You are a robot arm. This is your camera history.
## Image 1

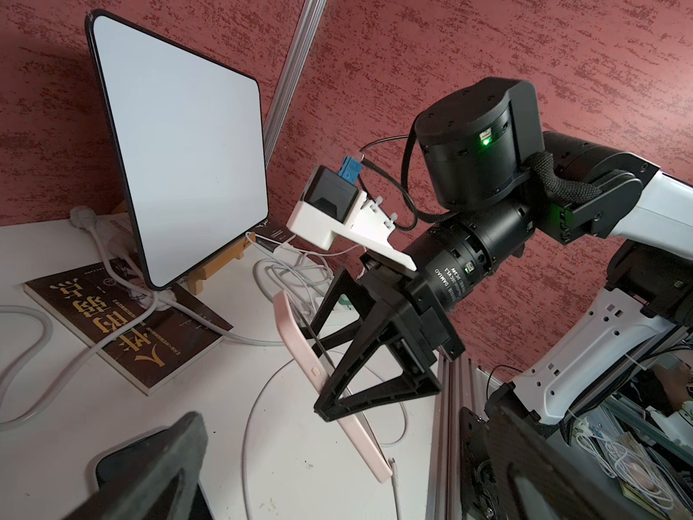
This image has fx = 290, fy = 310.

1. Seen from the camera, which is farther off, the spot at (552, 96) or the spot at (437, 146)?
spot at (552, 96)
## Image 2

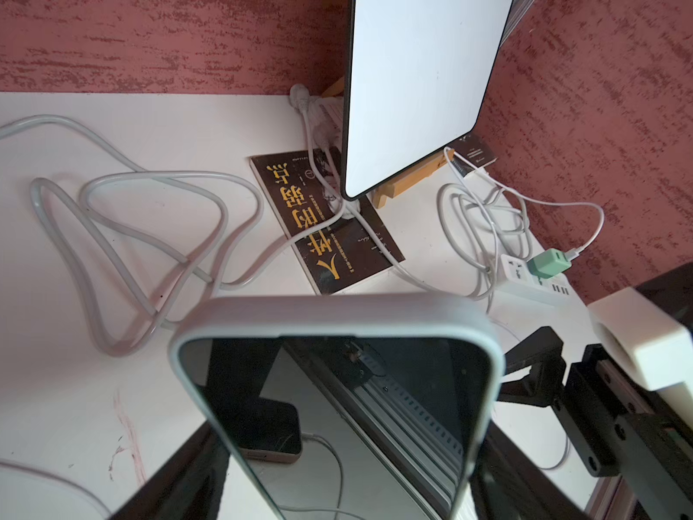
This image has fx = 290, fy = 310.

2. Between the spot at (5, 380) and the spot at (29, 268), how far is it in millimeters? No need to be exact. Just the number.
90
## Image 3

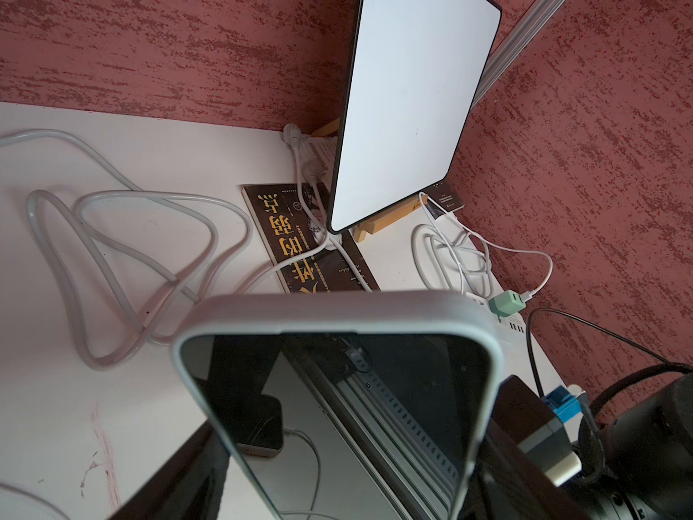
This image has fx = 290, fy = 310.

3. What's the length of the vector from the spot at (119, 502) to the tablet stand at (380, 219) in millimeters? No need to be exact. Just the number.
410
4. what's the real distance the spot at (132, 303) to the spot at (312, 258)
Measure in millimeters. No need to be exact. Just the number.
213
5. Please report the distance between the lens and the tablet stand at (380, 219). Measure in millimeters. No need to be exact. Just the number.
468
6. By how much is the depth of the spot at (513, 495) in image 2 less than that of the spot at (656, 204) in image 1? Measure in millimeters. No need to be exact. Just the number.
150
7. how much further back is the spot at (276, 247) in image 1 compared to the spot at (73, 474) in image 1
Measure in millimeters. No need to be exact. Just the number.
486
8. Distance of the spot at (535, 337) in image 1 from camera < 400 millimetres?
no
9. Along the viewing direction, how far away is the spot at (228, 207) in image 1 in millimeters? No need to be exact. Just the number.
561
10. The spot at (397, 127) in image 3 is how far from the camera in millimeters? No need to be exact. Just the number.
409
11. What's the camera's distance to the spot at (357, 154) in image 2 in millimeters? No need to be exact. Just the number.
341
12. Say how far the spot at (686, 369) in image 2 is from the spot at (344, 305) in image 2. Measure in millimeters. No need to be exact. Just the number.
154
